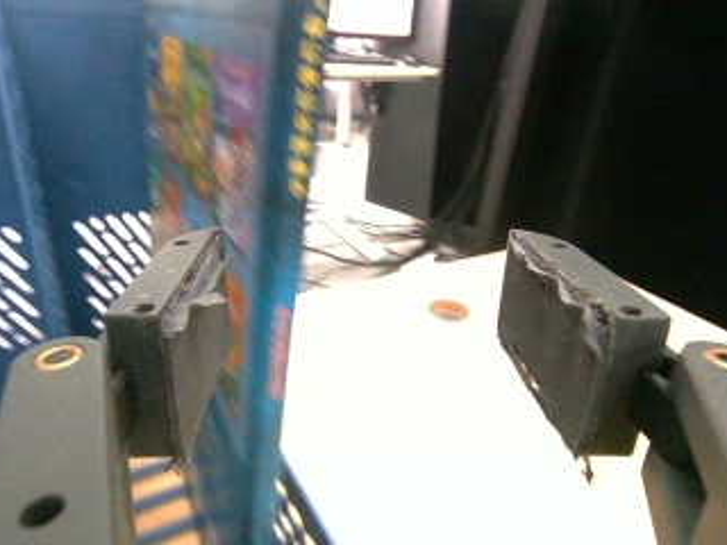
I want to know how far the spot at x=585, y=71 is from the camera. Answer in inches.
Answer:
I'd estimate 57.0 in.
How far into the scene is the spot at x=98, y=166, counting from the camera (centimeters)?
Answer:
That's 30.1 cm.
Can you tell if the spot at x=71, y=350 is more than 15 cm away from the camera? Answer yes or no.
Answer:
No
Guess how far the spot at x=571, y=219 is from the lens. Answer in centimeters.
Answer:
The depth is 156.3 cm.
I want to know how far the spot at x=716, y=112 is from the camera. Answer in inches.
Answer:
Around 47.2 in.
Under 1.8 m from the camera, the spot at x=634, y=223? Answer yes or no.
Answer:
Yes
